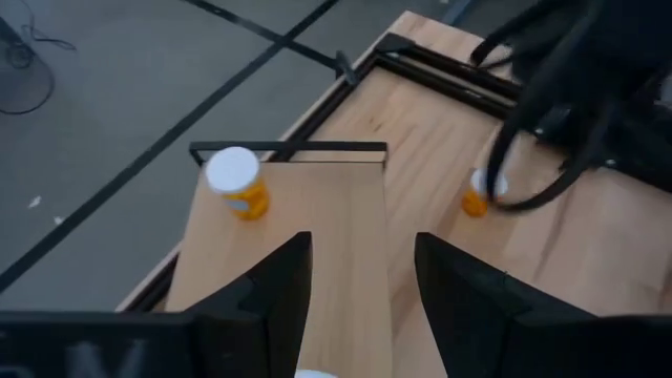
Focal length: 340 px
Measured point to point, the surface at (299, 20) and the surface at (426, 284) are 236 centimeters apart.
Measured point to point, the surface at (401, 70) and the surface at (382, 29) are 164 centimeters apart.
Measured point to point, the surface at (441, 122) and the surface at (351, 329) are 41 centimeters apart.
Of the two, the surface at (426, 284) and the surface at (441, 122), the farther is the surface at (441, 122).
